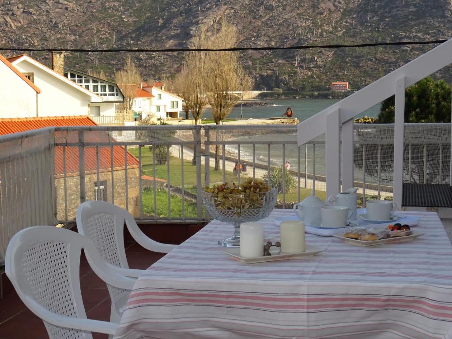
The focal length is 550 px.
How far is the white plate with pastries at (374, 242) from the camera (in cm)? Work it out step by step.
Endpoints: (333, 236), (424, 233)
Real span: about 27.7 cm
Apparent span = sqrt((424 - 333)^2 + (236 - 233)^2) = 91 px
Distance from the camera = focal length * real span / apparent span = 550 * 27.7 / 91 = 167.4 cm
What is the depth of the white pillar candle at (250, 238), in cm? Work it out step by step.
Endpoints: (252, 221), (252, 258)
Real span: about 10.0 cm
Apparent span = 258 - 221 = 37 px
Distance from the camera = focal length * real span / apparent span = 550 * 10.0 / 37 = 148.6 cm
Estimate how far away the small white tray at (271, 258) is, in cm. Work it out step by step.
Endpoints: (223, 252), (324, 250)
Real span: about 28.0 cm
Apparent span = sqrt((324 - 223)^2 + (252 - 250)^2) = 101 px
Distance from the camera = focal length * real span / apparent span = 550 * 28.0 / 101 = 152.5 cm
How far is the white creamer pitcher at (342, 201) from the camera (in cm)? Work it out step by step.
Endpoints: (350, 188), (350, 220)
Real span: about 11.8 cm
Apparent span = 220 - 188 = 32 px
Distance from the camera = focal length * real span / apparent span = 550 * 11.8 / 32 = 202.8 cm
